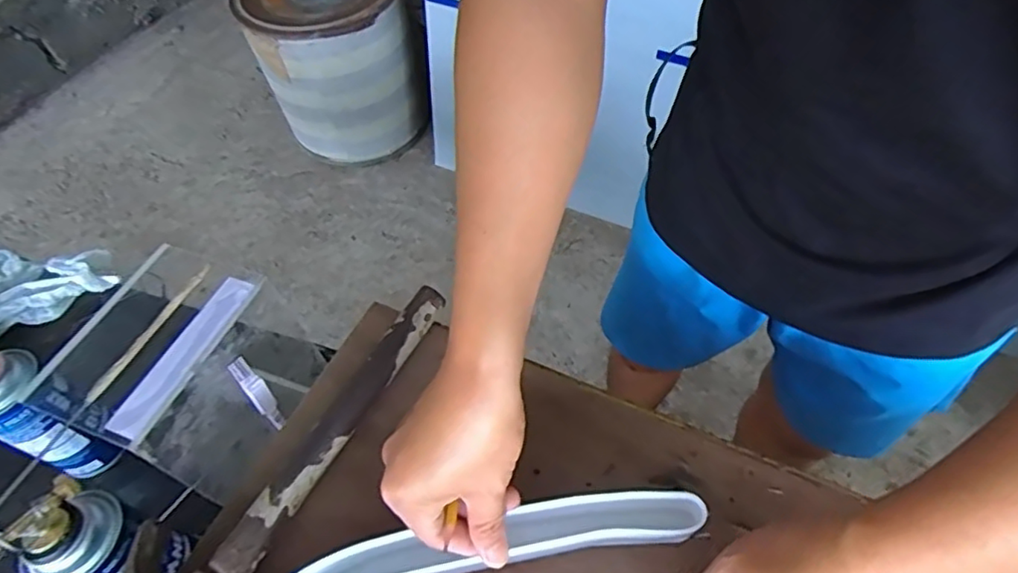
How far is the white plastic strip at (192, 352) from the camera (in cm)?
48.6
